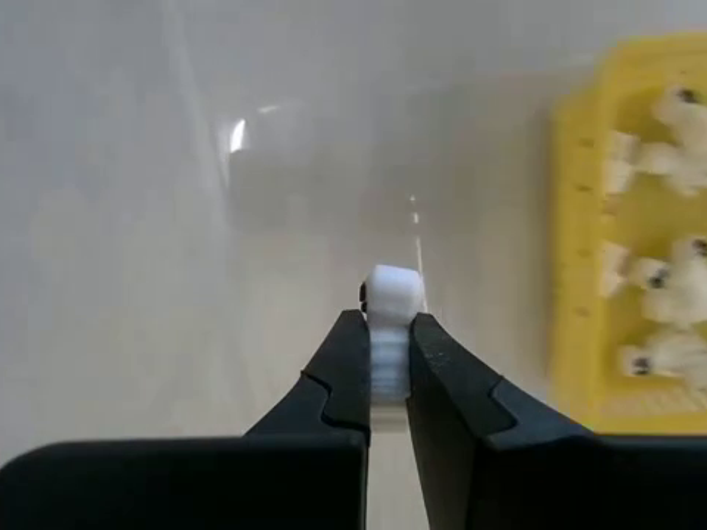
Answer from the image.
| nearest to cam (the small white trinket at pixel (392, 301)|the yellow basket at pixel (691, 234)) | The small white trinket |
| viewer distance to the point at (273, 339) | 8 in |
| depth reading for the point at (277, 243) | 8 in |
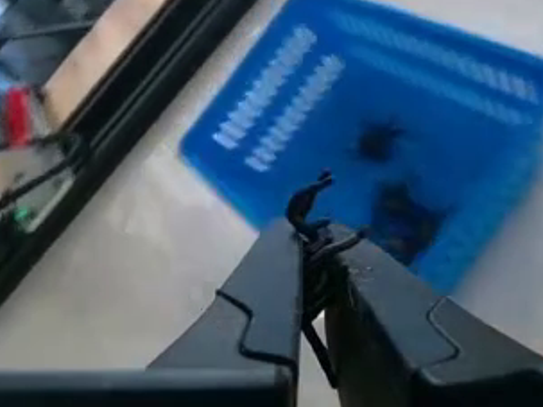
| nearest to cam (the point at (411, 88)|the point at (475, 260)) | The point at (475, 260) |
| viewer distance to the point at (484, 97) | 10 in |
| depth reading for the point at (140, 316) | 14 in |
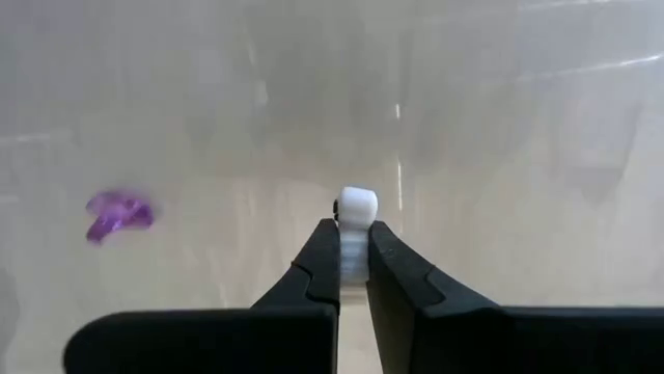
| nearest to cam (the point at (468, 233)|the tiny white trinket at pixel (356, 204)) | The tiny white trinket at pixel (356, 204) |
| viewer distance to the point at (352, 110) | 5 in |
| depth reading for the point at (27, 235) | 5 in |
